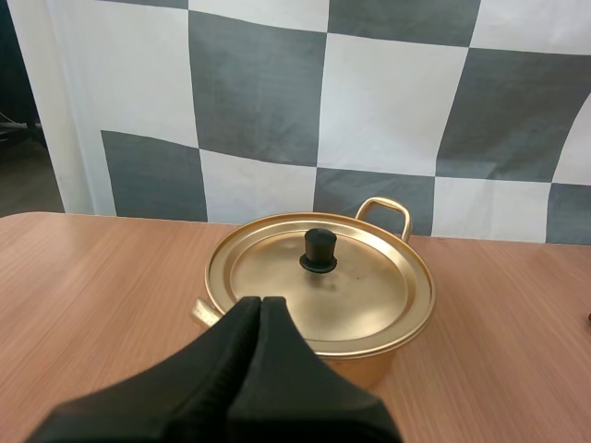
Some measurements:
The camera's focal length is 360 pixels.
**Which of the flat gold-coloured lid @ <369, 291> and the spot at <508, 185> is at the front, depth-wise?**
The flat gold-coloured lid @ <369, 291>.

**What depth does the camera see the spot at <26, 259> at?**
0.368 meters.

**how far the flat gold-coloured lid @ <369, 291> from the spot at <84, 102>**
0.460 meters.

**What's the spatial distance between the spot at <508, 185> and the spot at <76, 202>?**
0.611 meters.

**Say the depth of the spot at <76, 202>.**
0.531 meters.

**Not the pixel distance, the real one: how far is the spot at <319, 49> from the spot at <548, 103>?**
0.275 meters.

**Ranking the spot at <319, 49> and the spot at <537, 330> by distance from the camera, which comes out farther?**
The spot at <319, 49>.

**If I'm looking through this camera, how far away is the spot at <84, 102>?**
0.480 meters.

